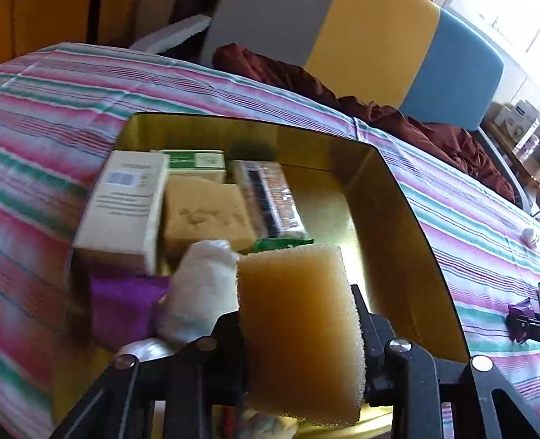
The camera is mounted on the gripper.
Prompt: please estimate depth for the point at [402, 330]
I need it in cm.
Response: 21.7 cm.

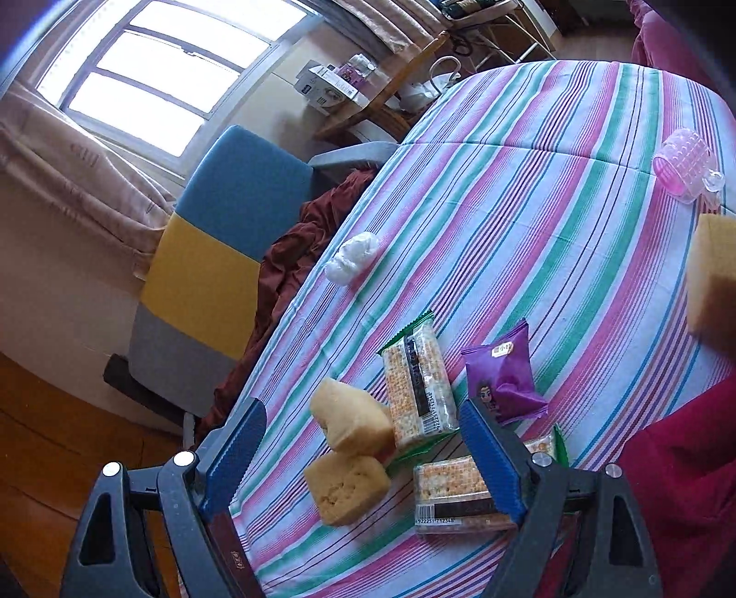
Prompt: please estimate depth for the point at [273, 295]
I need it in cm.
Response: 58.9 cm.

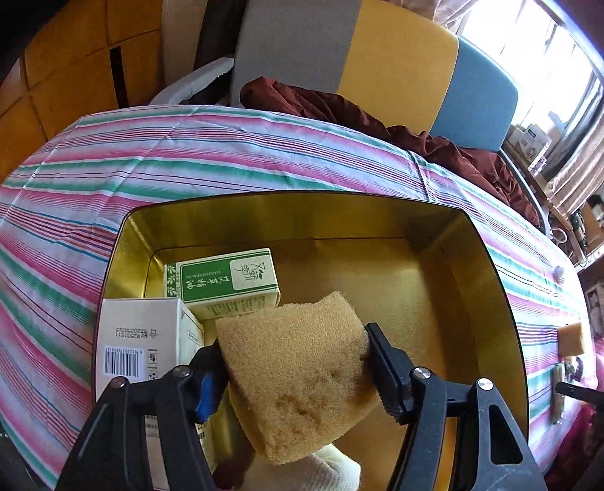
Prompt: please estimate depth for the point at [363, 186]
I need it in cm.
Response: 23.4 cm.

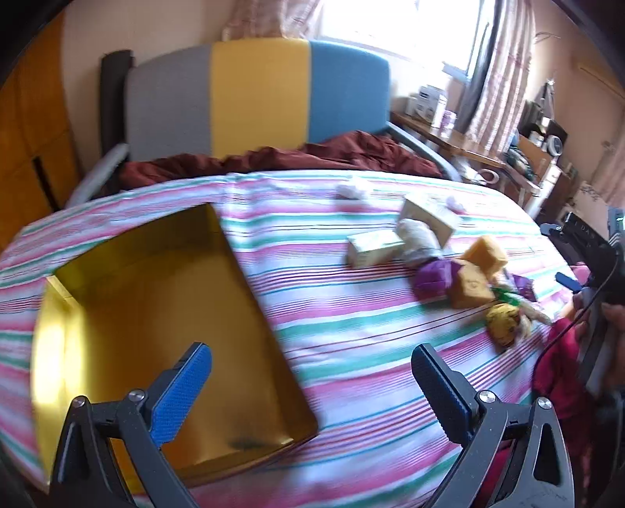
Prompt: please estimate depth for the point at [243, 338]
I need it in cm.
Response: 22.4 cm.

